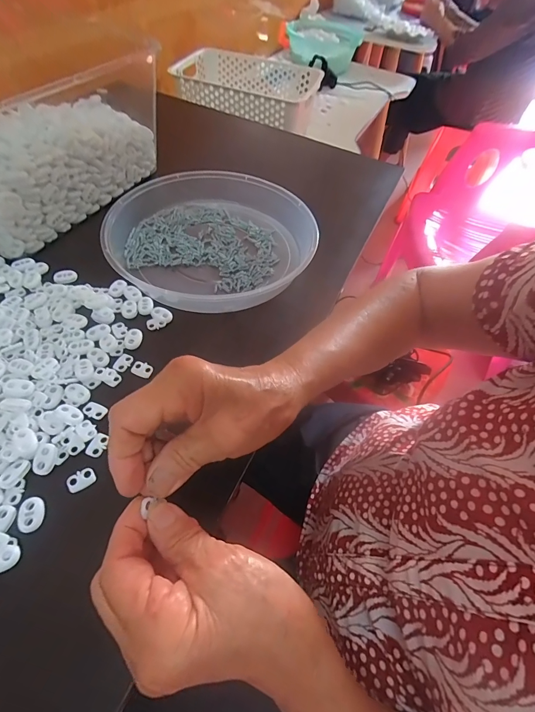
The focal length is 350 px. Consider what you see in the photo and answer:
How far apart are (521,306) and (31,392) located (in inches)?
14.52

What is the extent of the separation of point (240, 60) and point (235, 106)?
0.741ft

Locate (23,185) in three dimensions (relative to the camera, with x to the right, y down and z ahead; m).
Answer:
(-0.244, -0.172, 0.348)

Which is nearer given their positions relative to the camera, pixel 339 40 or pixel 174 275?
pixel 174 275

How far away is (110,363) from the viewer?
32.0 cm

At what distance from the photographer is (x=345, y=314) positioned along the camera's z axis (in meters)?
0.293

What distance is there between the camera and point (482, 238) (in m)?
1.119

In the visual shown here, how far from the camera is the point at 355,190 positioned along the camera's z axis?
1.787ft

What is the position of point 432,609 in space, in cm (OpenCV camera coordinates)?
(10.1, 15.6, 21.2)

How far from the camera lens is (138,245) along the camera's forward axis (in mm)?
413

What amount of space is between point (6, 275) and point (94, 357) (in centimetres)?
15.4

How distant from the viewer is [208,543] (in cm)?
17.9

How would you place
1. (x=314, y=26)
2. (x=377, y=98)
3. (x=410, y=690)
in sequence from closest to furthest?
1. (x=410, y=690)
2. (x=377, y=98)
3. (x=314, y=26)

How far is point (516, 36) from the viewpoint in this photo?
128.5 cm

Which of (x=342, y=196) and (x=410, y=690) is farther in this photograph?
(x=342, y=196)

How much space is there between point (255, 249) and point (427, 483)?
0.315 m

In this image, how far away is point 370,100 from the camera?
107.9 cm

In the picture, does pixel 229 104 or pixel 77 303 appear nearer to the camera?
pixel 77 303

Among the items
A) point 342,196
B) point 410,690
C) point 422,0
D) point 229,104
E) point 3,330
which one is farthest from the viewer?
point 422,0

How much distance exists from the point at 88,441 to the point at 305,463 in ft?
1.348

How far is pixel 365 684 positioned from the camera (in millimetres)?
250

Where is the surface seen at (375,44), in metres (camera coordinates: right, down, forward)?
(0.394, -1.137, 1.265)

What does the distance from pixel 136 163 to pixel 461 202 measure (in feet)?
3.730
